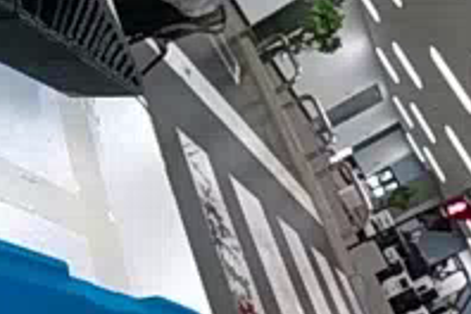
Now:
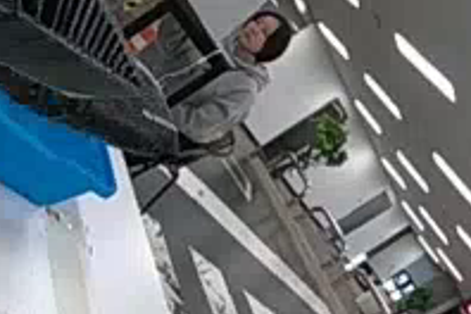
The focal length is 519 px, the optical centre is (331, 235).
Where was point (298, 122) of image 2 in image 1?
[292, 1]
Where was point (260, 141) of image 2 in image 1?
[250, 20]
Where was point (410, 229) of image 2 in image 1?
[399, 125]
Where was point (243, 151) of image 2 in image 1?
[233, 29]
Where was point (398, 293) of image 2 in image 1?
[381, 190]
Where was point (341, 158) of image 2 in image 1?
[334, 44]
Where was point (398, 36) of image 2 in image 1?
out of view
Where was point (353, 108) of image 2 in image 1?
out of view
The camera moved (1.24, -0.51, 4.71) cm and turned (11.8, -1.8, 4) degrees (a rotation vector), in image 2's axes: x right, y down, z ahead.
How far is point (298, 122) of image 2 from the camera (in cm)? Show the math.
Same point in image 1: (292, 1)
Lens distortion: small
With the camera's turn undone = (292, 1) rotated by (-11.8, 1.8, -4) degrees = (299, 123)
Shift in x = 299 - 298 = 1 px, too small to triangulate
Estimated depth ≈ 798.1 cm
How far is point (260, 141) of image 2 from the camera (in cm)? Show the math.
Same point in image 1: (250, 20)
Lens distortion: small
With the camera's turn undone = (250, 20) rotated by (-11.8, 1.8, -4) degrees = (261, 143)
Shift in y = 143 - 141 = 2 px, too small to triangulate
Estimated depth ≈ 799.6 cm
